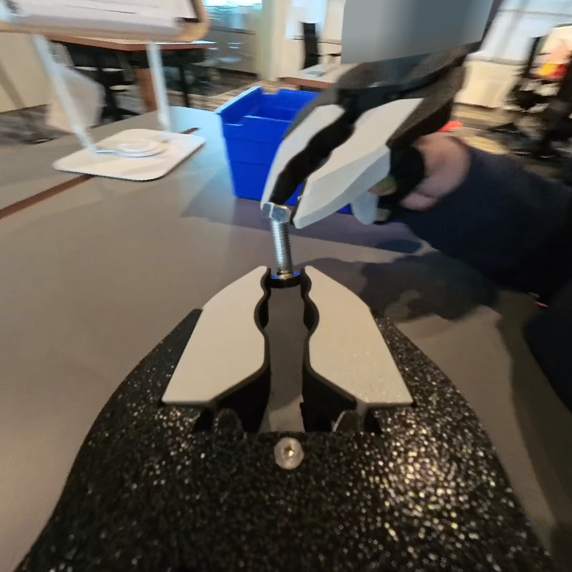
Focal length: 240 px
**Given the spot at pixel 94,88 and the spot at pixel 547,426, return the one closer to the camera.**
the spot at pixel 547,426

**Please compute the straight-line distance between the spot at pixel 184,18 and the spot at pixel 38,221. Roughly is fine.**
37 cm

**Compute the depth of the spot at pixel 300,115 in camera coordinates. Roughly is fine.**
17 cm

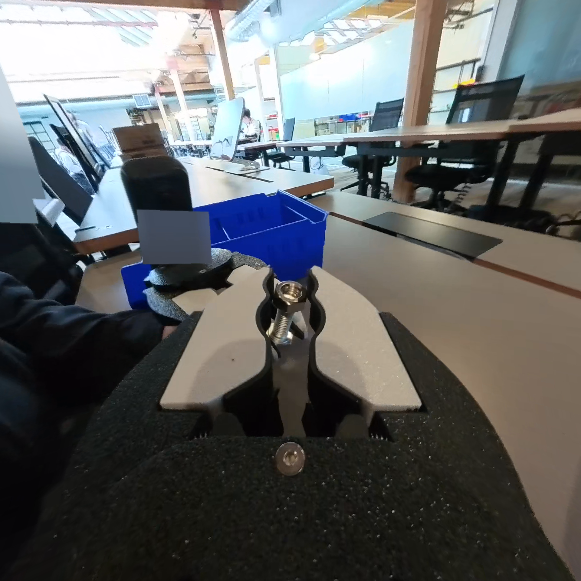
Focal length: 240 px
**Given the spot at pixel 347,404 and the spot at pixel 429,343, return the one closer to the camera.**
the spot at pixel 347,404

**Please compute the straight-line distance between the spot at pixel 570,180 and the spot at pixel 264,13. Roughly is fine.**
598 cm

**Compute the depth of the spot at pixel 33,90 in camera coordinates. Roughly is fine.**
424 cm

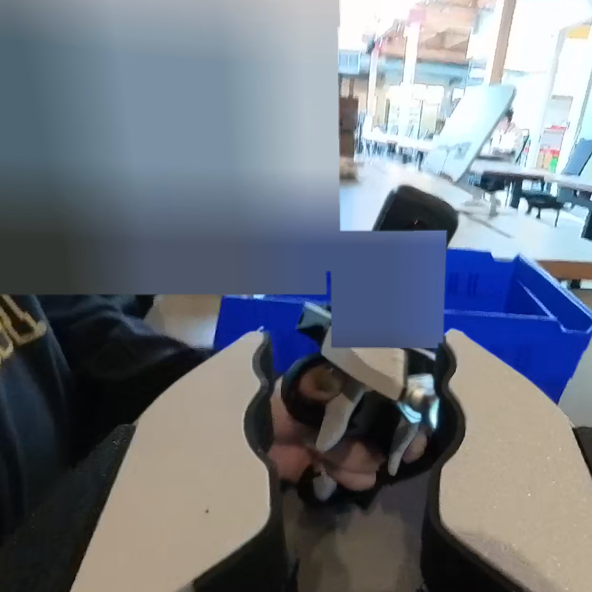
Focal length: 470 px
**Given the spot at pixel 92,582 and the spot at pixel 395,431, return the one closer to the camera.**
the spot at pixel 92,582

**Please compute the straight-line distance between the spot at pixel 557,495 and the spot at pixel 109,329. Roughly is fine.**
32 cm

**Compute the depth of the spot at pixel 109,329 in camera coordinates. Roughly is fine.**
34 cm

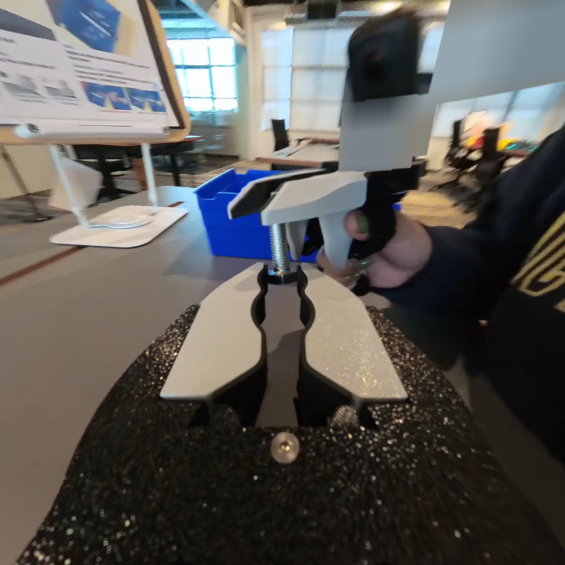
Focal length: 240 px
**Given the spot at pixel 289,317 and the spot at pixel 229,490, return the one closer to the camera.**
the spot at pixel 229,490

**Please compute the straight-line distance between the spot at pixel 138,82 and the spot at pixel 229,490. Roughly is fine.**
60 cm

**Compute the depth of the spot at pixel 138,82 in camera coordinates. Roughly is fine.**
42 cm

